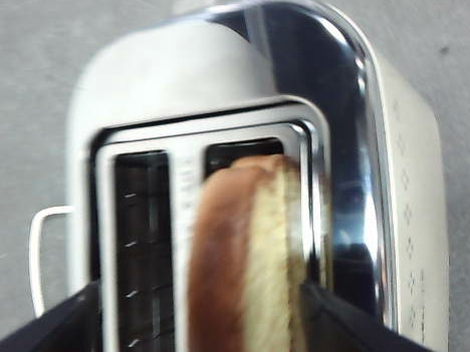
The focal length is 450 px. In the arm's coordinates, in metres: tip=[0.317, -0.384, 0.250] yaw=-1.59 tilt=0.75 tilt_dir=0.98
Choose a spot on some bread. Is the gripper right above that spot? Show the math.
Bread: at (248, 303)
Spot straight below the gripper: (242, 286)
Gap right in the picture ≈ 0.001 m
Gap up in the picture ≈ -0.006 m
Picture right, in the arm's axes = (cos(yaw), sin(yaw)) = (cos(-1.59), sin(-1.59)) = (-0.019, -1.000)
Picture up, in the arm's axes = (-sin(yaw), cos(yaw)) = (1.000, -0.019)
Move = gap right × picture right + gap up × picture up = 0.001 × (-0.019, -1.000) + (-0.006) × (1.000, -0.019) = (-0.006, -0.001) m
New position = tip + move = (0.317, -0.384) + (-0.006, -0.001) = (0.311, -0.385) m
Distance to move = √((-0.006)² + (-0.001)²) = 0.006 m
Lined up (within 0.02 m)? 0.006 < 0.02, so yes
